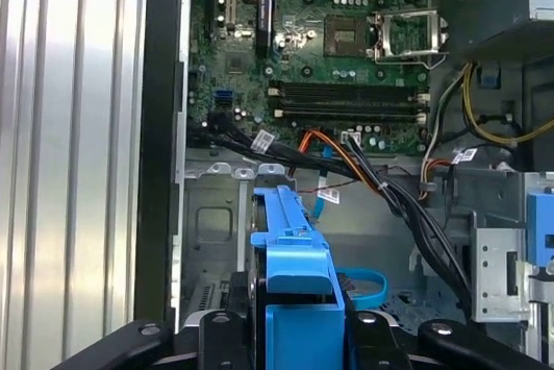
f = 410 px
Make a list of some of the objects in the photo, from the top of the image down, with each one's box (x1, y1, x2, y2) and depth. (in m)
- blue cable: [313, 145, 333, 219]; 0.359 m
- blue plastic bracket: [251, 187, 333, 295]; 0.122 m

